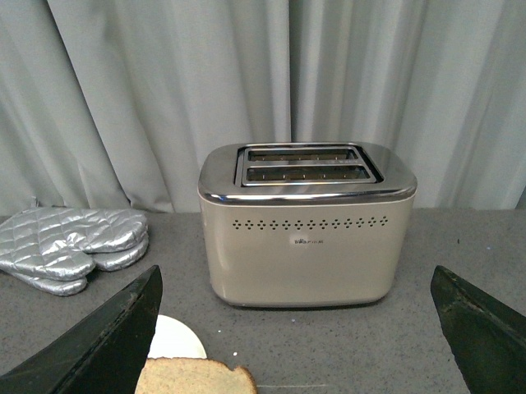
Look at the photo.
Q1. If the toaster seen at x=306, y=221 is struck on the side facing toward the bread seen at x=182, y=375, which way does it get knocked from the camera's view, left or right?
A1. right

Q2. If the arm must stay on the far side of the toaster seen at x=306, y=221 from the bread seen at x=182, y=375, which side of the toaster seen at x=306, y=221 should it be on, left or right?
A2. right

